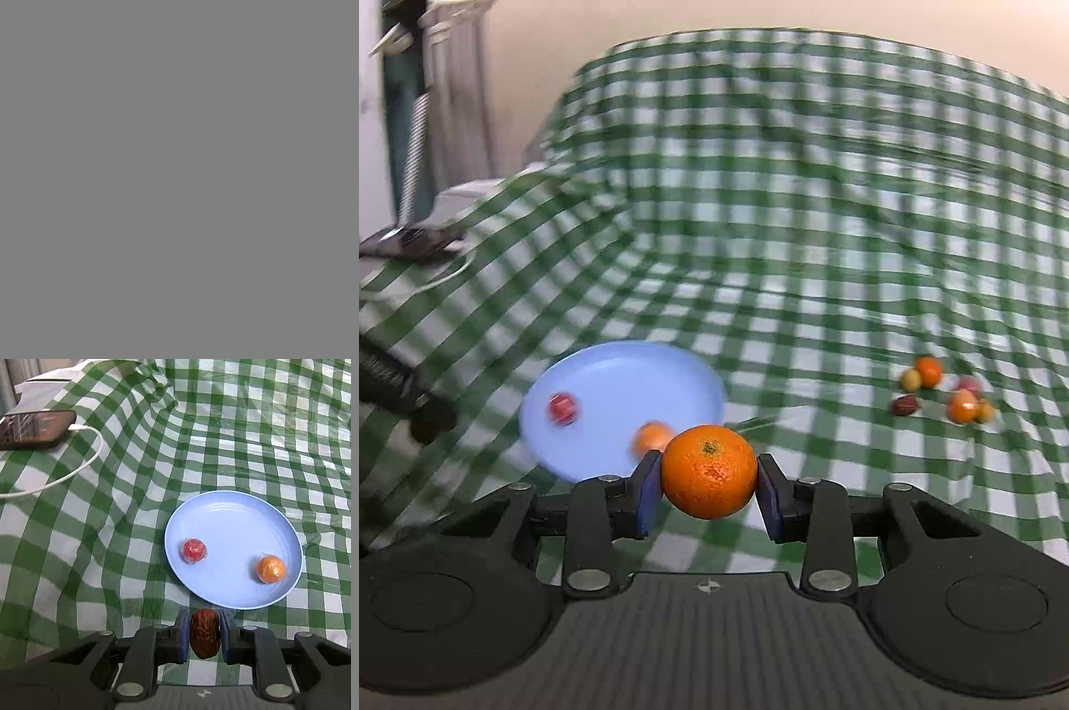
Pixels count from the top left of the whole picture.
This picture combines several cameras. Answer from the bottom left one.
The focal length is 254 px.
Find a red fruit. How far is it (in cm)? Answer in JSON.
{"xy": [194, 550], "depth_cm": 32.6}
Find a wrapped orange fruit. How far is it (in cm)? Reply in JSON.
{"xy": [270, 568], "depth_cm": 32.5}
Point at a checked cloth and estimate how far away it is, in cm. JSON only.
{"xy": [247, 440], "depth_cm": 52.2}
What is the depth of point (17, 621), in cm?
15.1
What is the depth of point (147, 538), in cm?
34.6
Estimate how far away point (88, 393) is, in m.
0.307
